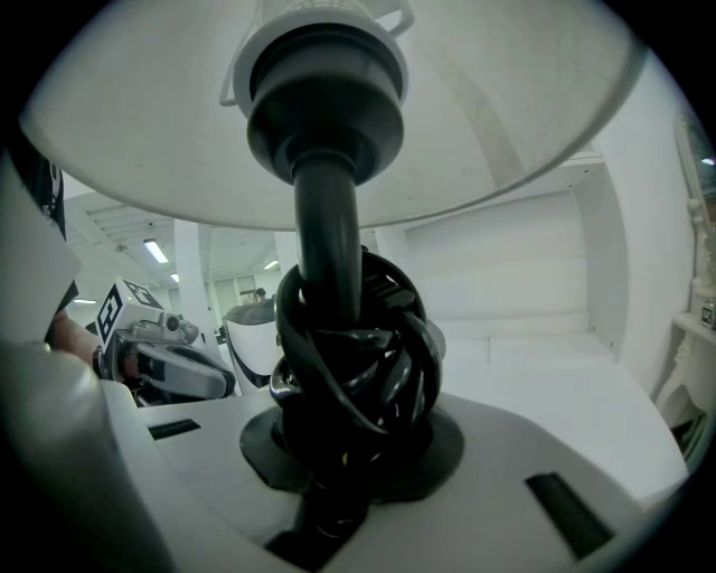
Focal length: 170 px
the spot at 241,287 or the spot at 247,337 nearer to camera
spot at 247,337
Tell me the distance from the viewpoint to the spot at 368,345. (in inches) Number only.
2.7
What is the depth value of the spot at 478,297, in inches? Number only.
22.5
The spot at 265,268 — depth, in inches? Number only.
169.9
What's the depth of the spot at 256,325 in this frame, in inches? Number only.
32.8
